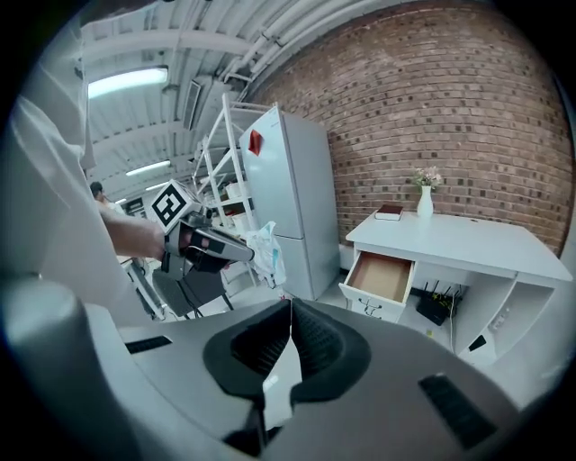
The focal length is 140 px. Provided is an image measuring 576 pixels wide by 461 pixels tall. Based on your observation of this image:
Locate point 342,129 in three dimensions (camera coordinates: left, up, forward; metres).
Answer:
(-0.511, 0.900, 1.020)

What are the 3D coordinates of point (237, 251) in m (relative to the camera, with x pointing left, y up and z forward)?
(0.083, -0.039, 0.223)

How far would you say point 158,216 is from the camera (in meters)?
0.17

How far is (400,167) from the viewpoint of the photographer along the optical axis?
2.659ft

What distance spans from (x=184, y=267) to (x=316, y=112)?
1.62 metres

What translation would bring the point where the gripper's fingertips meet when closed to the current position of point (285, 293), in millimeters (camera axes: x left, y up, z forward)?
(-4, -671, 1337)

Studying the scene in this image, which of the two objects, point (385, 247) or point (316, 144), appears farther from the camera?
point (316, 144)

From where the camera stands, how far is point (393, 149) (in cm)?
80.0

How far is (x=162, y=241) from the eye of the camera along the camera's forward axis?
0.618 ft

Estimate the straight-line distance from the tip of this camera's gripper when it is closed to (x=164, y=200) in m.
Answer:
0.23

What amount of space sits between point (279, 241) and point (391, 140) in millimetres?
1242

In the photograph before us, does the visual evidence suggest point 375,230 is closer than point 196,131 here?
Yes

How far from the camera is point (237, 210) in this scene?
8.192 ft

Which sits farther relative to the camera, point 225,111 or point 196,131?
point 196,131

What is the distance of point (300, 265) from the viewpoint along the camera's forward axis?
1095mm

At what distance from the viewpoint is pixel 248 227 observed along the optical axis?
1.60 metres

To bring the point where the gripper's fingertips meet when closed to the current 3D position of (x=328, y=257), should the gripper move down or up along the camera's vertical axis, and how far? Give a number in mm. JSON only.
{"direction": "down", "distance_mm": 229}

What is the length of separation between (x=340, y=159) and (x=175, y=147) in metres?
4.81

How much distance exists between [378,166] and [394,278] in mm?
866

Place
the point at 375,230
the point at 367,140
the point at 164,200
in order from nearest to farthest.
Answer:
1. the point at 164,200
2. the point at 375,230
3. the point at 367,140

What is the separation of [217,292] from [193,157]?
5287mm

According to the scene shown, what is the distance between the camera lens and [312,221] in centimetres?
104.8

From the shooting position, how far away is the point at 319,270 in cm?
120.6

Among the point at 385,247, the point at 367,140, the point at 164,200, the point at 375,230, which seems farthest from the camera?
the point at 367,140

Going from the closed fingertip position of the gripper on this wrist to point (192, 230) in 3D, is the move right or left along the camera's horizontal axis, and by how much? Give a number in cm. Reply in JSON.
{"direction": "left", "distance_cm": 14.8}

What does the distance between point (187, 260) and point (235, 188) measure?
4.541 ft

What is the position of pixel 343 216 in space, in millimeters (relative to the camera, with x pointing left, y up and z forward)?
(-590, 124, 1336)
